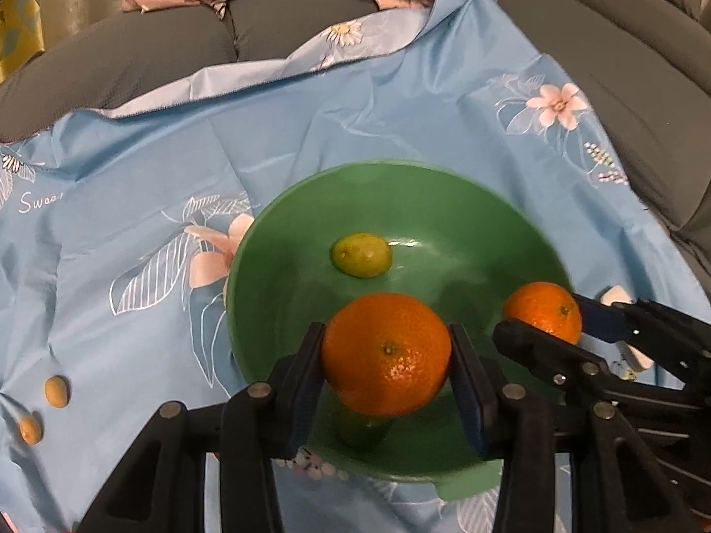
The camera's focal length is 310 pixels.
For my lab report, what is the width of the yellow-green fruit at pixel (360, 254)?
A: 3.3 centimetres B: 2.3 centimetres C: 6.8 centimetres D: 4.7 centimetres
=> D
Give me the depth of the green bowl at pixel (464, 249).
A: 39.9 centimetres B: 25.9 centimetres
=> B
